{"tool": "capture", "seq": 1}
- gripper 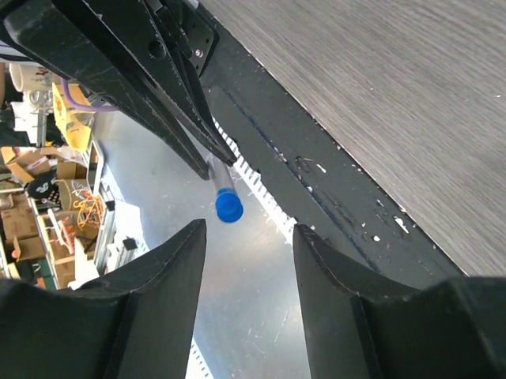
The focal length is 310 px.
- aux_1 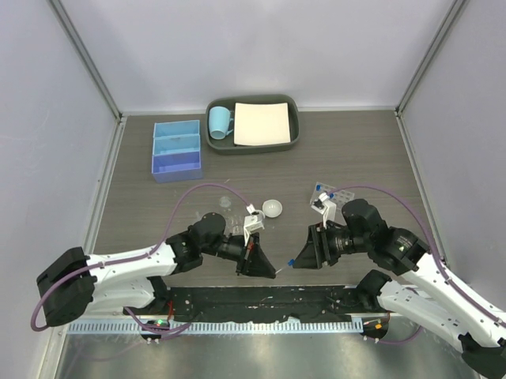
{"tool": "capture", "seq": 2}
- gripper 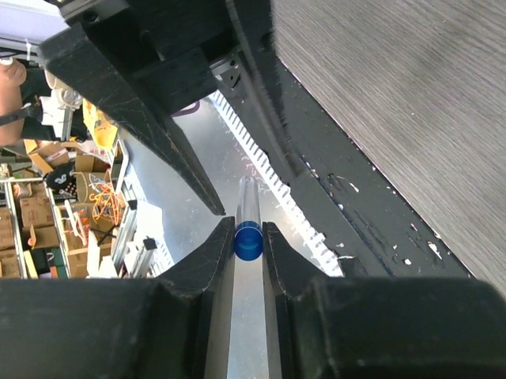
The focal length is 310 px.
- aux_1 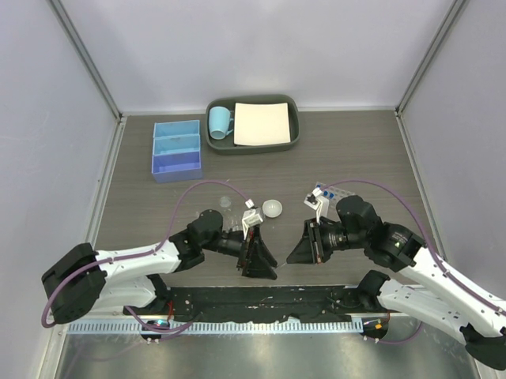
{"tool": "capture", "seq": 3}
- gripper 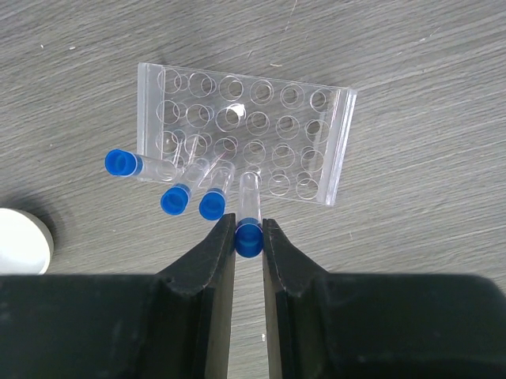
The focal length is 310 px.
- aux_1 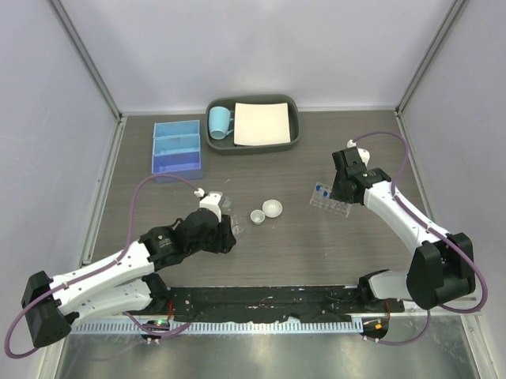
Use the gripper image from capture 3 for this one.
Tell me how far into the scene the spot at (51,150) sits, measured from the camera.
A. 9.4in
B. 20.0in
A.
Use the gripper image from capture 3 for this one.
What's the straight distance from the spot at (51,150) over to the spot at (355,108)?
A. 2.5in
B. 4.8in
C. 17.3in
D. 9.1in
D.
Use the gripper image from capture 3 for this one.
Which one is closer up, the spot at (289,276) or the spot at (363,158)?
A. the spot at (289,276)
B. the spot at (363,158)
A.
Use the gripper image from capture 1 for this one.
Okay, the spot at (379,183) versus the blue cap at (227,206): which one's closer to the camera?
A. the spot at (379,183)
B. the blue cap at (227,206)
B.
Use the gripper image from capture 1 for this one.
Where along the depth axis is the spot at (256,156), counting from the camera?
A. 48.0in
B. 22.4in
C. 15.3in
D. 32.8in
C.
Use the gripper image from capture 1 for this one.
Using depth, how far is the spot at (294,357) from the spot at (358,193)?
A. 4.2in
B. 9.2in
B.
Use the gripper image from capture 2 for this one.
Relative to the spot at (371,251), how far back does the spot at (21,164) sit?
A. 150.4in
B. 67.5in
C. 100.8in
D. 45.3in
A.
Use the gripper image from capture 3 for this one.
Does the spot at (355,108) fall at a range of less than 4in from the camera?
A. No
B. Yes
A.
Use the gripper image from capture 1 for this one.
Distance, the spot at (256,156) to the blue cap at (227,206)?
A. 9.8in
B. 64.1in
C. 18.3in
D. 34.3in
A.
